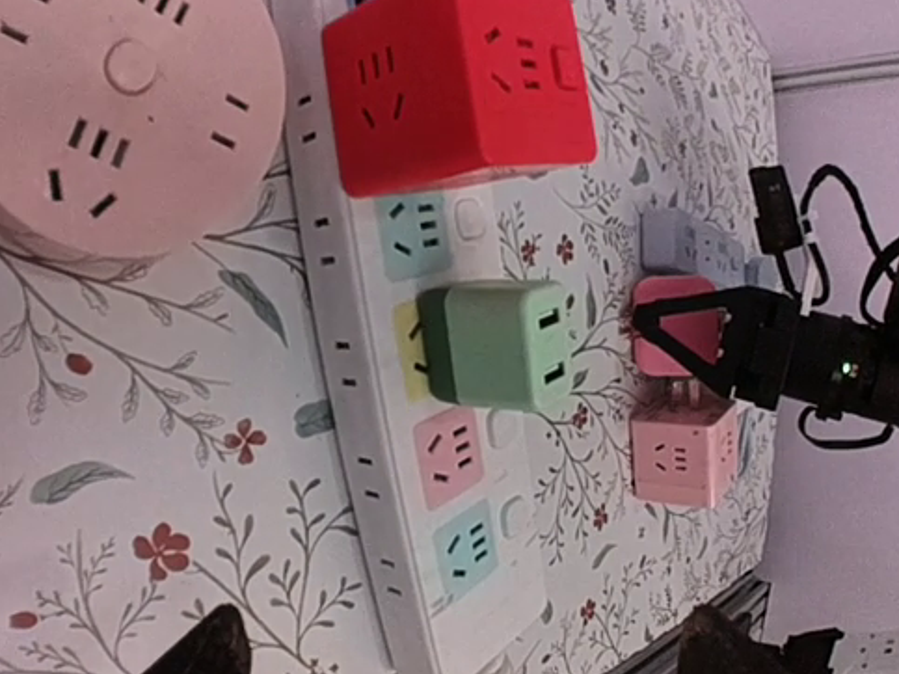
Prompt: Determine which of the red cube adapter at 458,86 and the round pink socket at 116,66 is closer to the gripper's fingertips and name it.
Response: The red cube adapter.

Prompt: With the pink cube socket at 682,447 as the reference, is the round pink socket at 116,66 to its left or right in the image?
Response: Left.

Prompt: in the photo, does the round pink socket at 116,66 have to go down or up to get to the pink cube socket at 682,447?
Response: Down.

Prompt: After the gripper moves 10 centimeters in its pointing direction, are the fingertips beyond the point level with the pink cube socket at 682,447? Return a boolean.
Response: False

